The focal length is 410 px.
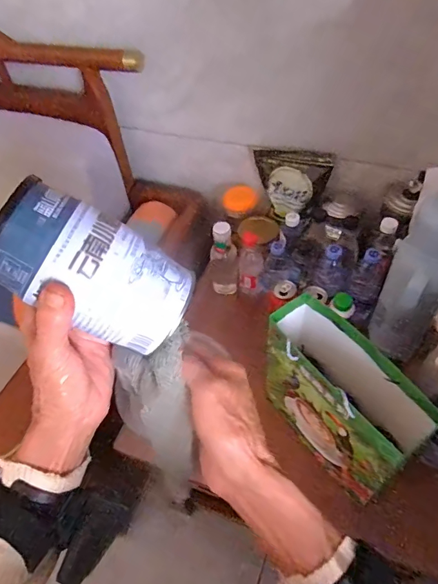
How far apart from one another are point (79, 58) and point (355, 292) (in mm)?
880

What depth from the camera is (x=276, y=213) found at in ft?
3.45

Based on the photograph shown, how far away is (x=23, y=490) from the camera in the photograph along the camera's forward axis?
0.28m

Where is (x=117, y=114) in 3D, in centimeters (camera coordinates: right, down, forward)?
(-27.0, -47.2, 108.5)

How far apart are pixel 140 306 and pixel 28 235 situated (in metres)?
0.08

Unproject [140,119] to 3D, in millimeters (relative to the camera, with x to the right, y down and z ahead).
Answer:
(-211, -463, 1093)

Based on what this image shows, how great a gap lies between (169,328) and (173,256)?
84.1 cm

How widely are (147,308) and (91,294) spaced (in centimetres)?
3.7

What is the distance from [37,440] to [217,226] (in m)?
0.70

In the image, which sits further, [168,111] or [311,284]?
[168,111]

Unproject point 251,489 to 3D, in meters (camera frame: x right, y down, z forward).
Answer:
(0.021, 0.129, 0.267)

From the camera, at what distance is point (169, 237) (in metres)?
1.12

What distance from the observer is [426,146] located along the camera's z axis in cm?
96.0

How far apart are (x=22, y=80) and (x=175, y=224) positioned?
1.871 ft

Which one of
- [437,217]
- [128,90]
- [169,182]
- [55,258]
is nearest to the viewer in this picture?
[55,258]

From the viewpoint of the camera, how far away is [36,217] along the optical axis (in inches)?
9.71

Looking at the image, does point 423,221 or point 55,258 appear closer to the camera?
point 55,258

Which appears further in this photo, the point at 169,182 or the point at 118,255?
the point at 169,182

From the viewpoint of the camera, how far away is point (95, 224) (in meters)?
0.26

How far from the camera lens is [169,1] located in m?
0.94

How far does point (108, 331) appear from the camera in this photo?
277 mm

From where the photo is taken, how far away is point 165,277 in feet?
0.92

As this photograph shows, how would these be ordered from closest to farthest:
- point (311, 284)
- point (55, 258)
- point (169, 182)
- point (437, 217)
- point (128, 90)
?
point (55, 258) → point (437, 217) → point (311, 284) → point (128, 90) → point (169, 182)
